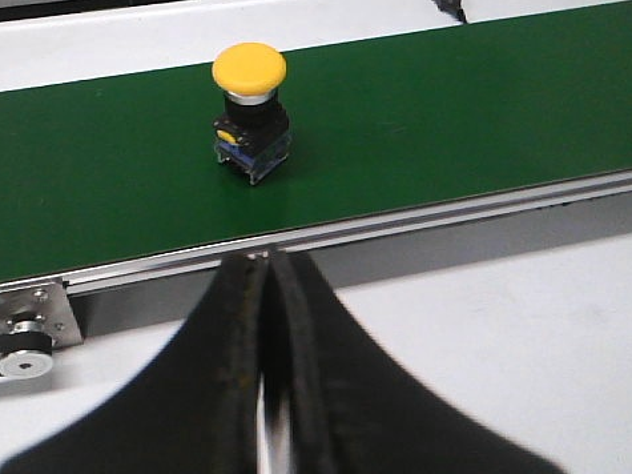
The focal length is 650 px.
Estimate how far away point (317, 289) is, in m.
0.102
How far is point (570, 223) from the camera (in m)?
0.437
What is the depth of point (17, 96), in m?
0.426
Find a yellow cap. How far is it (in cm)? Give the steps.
Pixel: (248, 68)
Endpoints: (213, 69), (285, 69)
Apparent span = 285 - 213 = 72 px
Actual span ≈ 3.5 cm
Distance = focal length * actual span / apparent span = 650 * 3.5 / 72 = 31.6 cm
